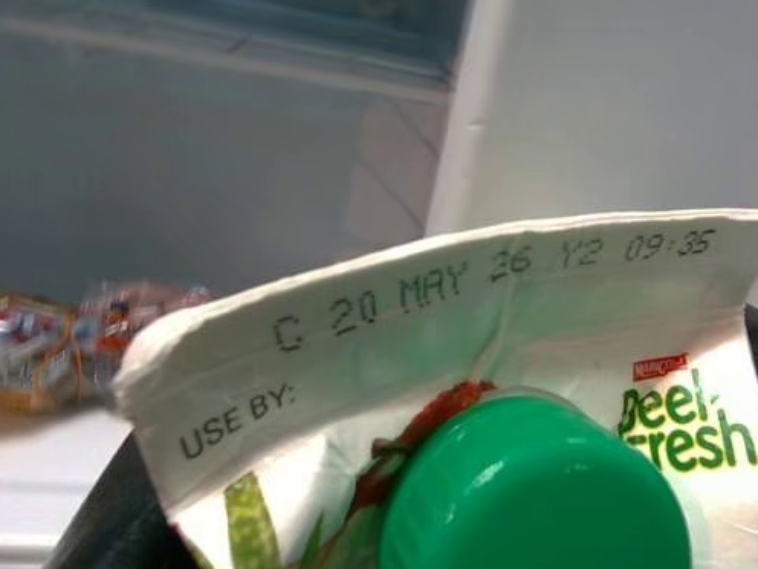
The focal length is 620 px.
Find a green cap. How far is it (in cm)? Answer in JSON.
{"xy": [528, 516], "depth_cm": 5.8}
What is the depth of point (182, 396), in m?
0.054
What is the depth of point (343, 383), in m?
0.060
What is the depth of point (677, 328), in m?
0.076
